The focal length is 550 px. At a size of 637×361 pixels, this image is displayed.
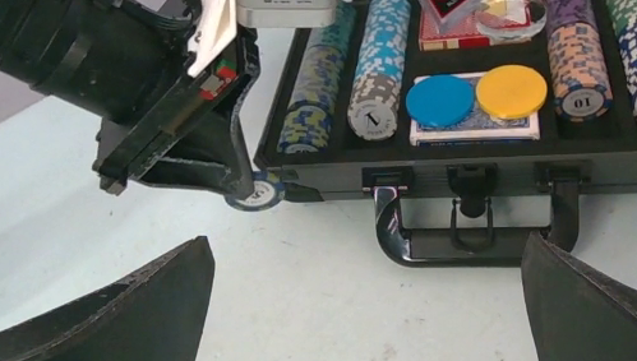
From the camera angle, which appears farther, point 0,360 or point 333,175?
point 333,175

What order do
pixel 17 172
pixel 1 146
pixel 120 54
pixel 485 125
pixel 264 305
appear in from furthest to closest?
pixel 1 146 → pixel 17 172 → pixel 264 305 → pixel 485 125 → pixel 120 54

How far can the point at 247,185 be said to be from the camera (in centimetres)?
35.4

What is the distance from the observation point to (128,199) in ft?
1.702

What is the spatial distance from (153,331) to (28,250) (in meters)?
0.459

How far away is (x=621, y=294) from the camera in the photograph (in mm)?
98

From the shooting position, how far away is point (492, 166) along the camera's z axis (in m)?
0.370

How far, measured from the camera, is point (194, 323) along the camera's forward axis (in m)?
0.138

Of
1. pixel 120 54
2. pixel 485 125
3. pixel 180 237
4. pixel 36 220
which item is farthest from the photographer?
pixel 36 220

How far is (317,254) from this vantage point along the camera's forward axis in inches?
16.68

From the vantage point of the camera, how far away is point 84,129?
60.5 centimetres

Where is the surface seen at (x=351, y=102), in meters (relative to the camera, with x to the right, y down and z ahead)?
(0.027, -0.060, 0.427)

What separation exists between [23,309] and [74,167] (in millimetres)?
153

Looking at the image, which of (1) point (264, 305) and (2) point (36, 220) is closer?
(1) point (264, 305)

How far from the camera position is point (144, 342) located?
0.352 feet

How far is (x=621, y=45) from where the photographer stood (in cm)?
39.9

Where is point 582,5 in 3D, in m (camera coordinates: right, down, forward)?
(0.210, -0.139, 0.420)

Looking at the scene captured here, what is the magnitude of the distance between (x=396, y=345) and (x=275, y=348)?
0.279 feet

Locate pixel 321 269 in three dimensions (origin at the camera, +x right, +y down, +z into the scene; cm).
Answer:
(0.3, 6.7, 41.5)

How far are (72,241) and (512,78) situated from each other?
1.301 ft

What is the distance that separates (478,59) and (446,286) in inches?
7.34

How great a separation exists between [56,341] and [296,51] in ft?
1.461
